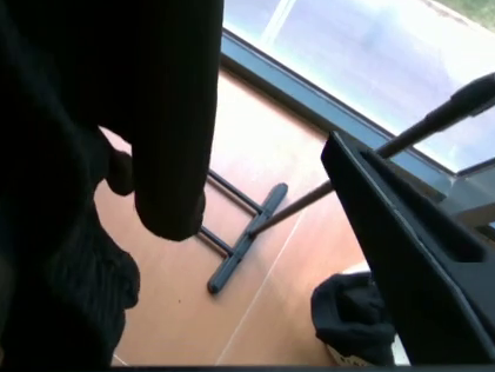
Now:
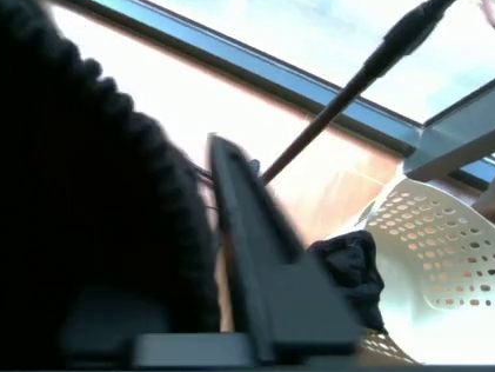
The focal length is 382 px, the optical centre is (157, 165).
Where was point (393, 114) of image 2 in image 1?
[427, 159]
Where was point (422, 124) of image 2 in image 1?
[455, 173]
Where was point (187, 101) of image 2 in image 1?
[224, 116]
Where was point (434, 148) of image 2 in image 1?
[465, 200]
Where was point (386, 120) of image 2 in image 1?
[418, 164]
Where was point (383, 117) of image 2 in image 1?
[417, 160]
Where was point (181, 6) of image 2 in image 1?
[231, 23]
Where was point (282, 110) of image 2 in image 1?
[316, 138]
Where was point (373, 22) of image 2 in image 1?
[422, 67]
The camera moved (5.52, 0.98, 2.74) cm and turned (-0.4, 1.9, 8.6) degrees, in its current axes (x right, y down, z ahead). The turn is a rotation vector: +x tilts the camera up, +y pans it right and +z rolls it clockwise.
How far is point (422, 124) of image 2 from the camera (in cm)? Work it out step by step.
Match in image 1: (455, 173)
Lens distortion: small
Corrected for the turn = (455, 173) rotated by (0.4, -1.9, -8.6) degrees = (433, 128)
Disparity in x = 433 - 422 = 11 px
Pixels from centre = 433 - 157 = 276 px
Depth = (focal length * move right - pixels from centre * move ahead) / disparity = (382 * 5.52 - 276 * 2.74) / 11 = (2108.64 - 756.24) / 11 = 1352.4 / 11 = 122.9 cm
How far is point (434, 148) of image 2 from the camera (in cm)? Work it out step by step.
Match in image 1: (465, 200)
Lens distortion: small
Corrected for the turn = (465, 200) rotated by (0.4, -1.9, -8.6) degrees = (446, 152)
Disparity in x = 446 - 434 = 12 px
Pixels from centre = 446 - 157 = 289 px
Depth = (focal length * move right - pixels from centre * move ahead) / disparity = (382 * 5.52 - 289 * 2.74) / 12 = (2108.64 - 791.86) / 12 = 1316.78 / 12 = 109.7 cm
